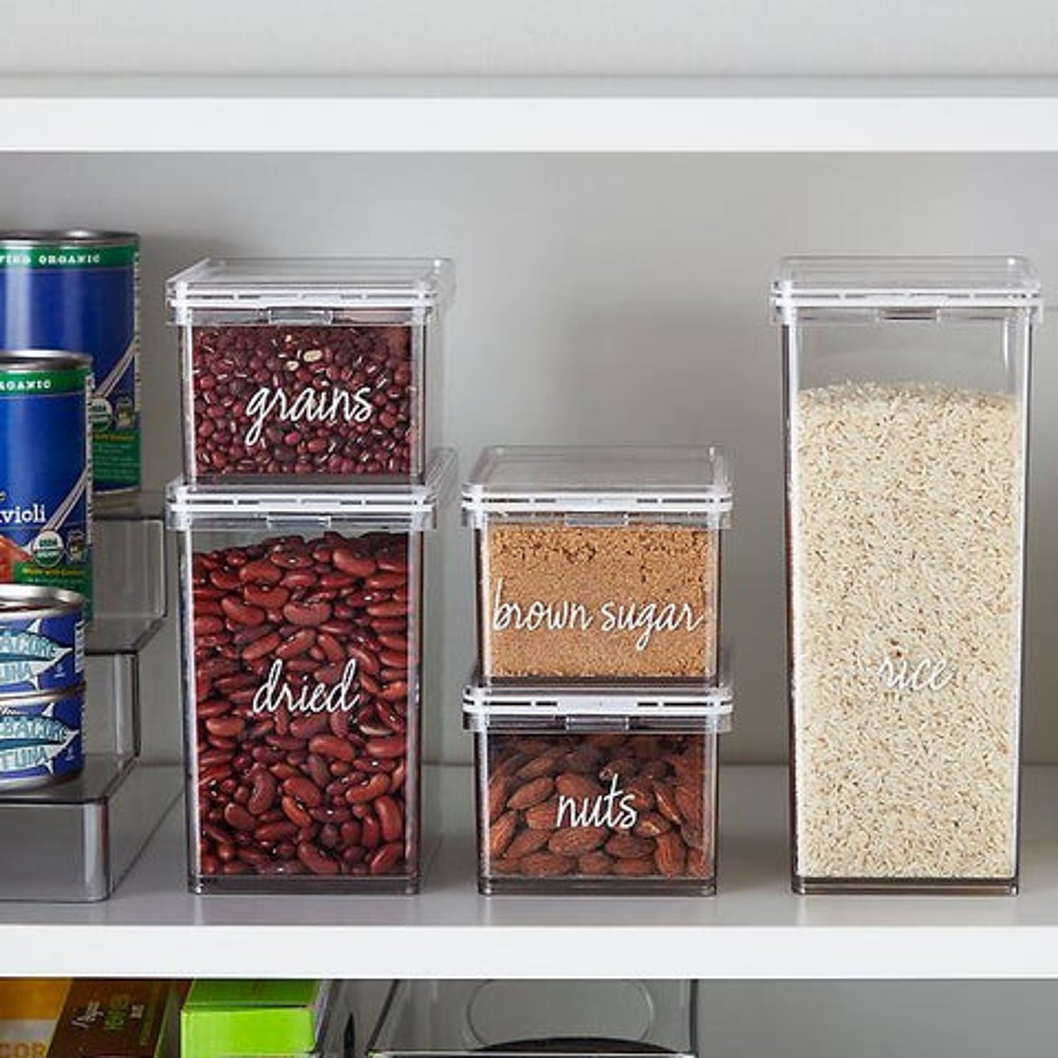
Which is at less depth: pixel (177,173) or the container labeled brown sugar at (598,563)? Use a full sentence.
Answer: Checking pixel (177,173) against the container labeled brown sugar at (598,563), the one with less depth is the container labeled brown sugar at (598,563).
Please tell me the depth of the clear plastic storage container at (904,567) as seen from the camera. Use a full sentence.
Answer: In camera coordinates, the clear plastic storage container at (904,567) has a depth of 4.4 feet.
In this picture, how far from the camera is pixel (113,433)? Use a full sentence.
Answer: The depth of pixel (113,433) is 5.0 feet.
Could you work out the distance between the container labeled brown sugar at (598,563) and the clear plastic storage container at (904,567)? Use a full sentence.
Answer: Between the container labeled brown sugar at (598,563) and the clear plastic storage container at (904,567), the distance is 0.4 feet.
Camera distance of pixel (117,417)? Use a full sentence.
Answer: The distance from the camera to pixel (117,417) is 5.0 feet.
what is distance of pixel (966,726) to the camera
Use a full sentence.
Answer: From where the picture was taken, pixel (966,726) is about 4.5 feet away.
Next, the distance between pixel (177,173) and pixel (117,417). Use a full sentence.
Answer: From pixel (177,173) to pixel (117,417) it is 0.5 feet.
